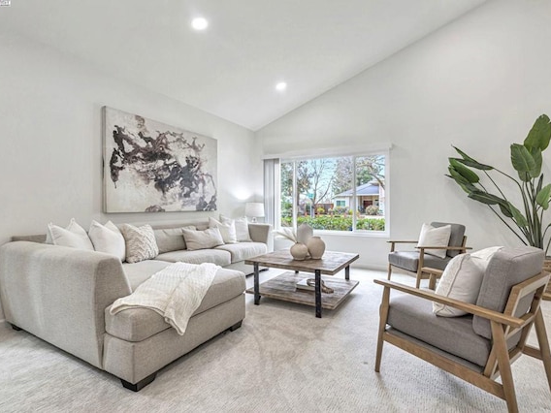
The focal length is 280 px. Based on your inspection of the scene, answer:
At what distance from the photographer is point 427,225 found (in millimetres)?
3698

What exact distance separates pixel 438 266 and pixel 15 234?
435 centimetres

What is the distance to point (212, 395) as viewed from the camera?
62.7 inches

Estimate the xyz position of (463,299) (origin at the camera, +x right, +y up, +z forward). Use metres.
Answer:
(0.99, -0.49, 1.42)

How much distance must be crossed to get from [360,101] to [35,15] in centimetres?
423

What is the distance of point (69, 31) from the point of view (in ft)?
8.91

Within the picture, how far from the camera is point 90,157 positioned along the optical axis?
3193 mm

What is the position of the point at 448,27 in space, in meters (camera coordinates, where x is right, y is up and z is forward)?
(2.60, 2.68, 4.07)

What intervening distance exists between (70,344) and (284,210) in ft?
13.9

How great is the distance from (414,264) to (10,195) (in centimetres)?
420

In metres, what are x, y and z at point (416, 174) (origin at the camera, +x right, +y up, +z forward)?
(2.22, 0.51, 4.28)

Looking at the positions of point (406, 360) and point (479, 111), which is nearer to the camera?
point (406, 360)

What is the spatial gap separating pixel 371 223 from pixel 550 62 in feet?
10.3

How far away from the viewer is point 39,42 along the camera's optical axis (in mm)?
2756

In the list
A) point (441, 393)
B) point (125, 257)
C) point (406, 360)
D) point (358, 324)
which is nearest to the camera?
point (441, 393)

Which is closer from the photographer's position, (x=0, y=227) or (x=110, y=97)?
(x=0, y=227)

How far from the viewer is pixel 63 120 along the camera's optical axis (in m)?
2.95

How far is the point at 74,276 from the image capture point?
1747 millimetres

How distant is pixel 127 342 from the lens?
5.28 ft

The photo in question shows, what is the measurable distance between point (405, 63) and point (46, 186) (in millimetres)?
5097

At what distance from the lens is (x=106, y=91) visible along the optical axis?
10.9ft

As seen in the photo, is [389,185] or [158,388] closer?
[158,388]

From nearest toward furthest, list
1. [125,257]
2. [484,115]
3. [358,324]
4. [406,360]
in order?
[406,360] < [358,324] < [125,257] < [484,115]
